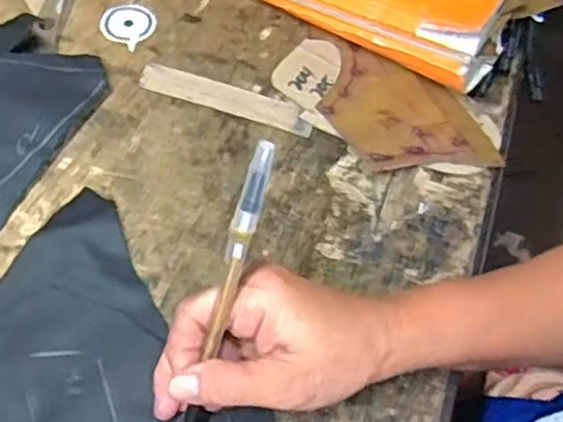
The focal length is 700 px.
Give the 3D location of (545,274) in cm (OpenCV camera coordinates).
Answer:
(13.8, 3.3, 36.5)

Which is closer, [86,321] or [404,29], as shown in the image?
[86,321]

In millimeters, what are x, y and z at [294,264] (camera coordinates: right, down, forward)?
(8, 31, 422)

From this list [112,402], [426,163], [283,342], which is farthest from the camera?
[426,163]

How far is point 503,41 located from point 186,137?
9.37 inches

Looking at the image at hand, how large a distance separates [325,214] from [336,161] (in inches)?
1.63

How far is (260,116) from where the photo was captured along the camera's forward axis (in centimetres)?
47.7

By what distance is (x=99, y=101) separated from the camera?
1.566ft

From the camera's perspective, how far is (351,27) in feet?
1.58

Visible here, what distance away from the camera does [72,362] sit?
0.38 meters

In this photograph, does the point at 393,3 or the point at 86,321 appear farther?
the point at 393,3

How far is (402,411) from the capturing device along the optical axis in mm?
379

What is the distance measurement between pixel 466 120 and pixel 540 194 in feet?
3.19

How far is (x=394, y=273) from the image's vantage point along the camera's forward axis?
0.42 m

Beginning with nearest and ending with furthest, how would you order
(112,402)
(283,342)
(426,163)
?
(283,342)
(112,402)
(426,163)

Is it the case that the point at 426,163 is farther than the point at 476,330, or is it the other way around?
the point at 426,163

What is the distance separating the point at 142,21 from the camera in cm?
52.2

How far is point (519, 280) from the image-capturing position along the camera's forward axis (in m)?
0.36

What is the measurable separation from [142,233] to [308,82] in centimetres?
16.0

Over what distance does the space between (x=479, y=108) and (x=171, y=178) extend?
219 mm

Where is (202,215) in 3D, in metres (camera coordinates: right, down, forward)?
(-0.048, 0.002, 0.438)

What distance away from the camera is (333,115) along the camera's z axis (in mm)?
477

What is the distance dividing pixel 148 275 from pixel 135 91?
0.14 meters
